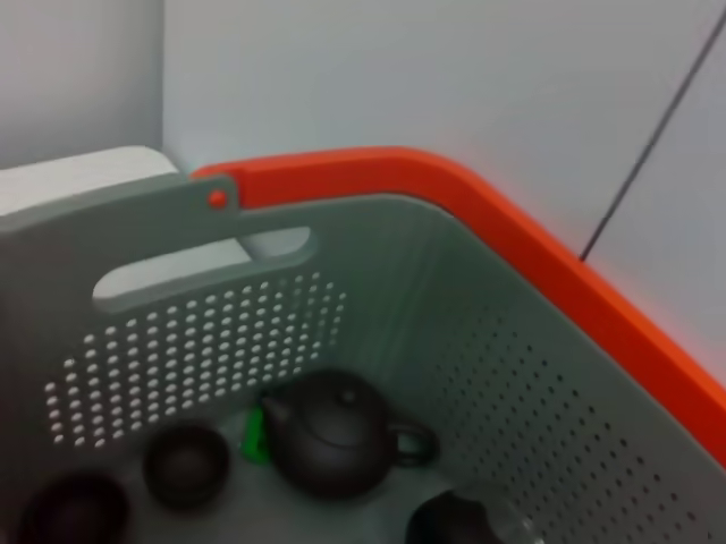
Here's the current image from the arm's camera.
1. Find the true width of the dark teapot near 334,433.
About 76 mm.
2. From where this photo was taken, how far away is the dark teapot near 334,433?
About 402 mm.
